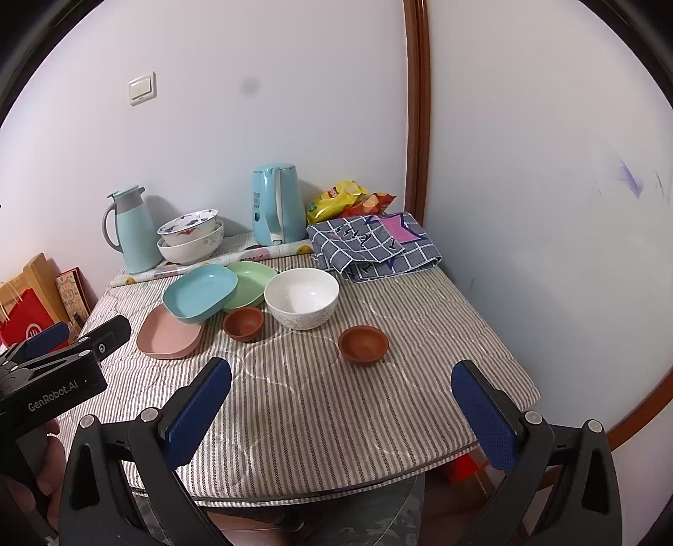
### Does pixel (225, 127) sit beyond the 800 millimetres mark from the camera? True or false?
false

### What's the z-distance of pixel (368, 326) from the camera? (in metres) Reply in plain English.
Pixel (368, 326) sits 0.39 metres from the camera.

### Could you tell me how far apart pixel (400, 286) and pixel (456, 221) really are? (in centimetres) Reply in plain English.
The distance separating pixel (400, 286) and pixel (456, 221) is roughly 29 centimetres.

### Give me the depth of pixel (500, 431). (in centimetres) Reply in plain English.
The distance between the lens and pixel (500, 431) is 6 centimetres.

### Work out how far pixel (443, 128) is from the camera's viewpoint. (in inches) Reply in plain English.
In camera coordinates, pixel (443, 128) has a depth of 23 inches.

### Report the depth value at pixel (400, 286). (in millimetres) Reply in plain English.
The range from the camera to pixel (400, 286) is 520 millimetres.

